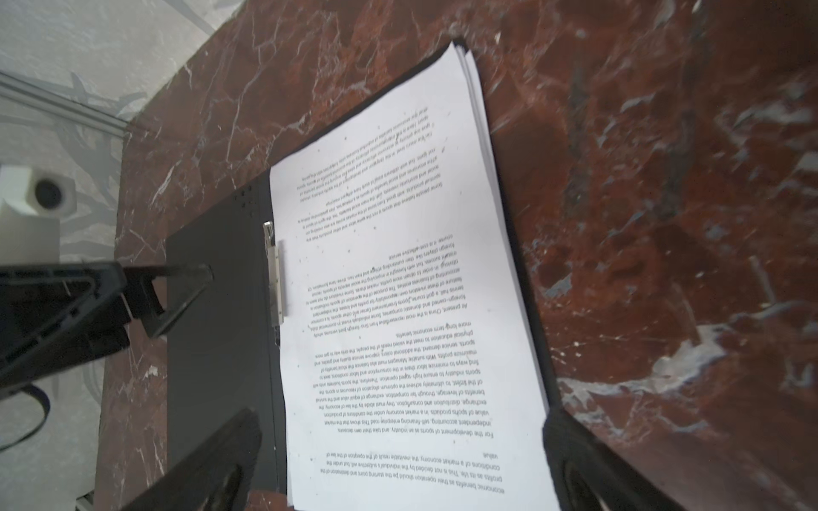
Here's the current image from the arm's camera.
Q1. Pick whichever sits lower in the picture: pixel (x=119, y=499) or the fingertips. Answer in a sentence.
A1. In the picture, pixel (x=119, y=499) appears lower than the fingertips.

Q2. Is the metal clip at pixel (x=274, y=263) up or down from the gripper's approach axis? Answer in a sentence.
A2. In the gripper's own frame, the vertical direction toward the metal clip at pixel (x=274, y=263) is down.

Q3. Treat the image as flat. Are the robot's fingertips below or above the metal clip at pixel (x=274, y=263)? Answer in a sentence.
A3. The robot's fingertips appear below the metal clip at pixel (x=274, y=263) in the image.

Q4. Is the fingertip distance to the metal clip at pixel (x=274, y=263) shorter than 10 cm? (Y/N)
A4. N.

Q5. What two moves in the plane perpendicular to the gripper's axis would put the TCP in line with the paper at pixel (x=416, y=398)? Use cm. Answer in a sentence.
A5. Aligning the claw with the paper at pixel (x=416, y=398) in the gripper frame takes 1.4 cm right and 8.5 cm down.

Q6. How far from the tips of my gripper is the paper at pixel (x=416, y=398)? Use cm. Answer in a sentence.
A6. The distance from the fingertips to the paper at pixel (x=416, y=398) is 11.5 cm.

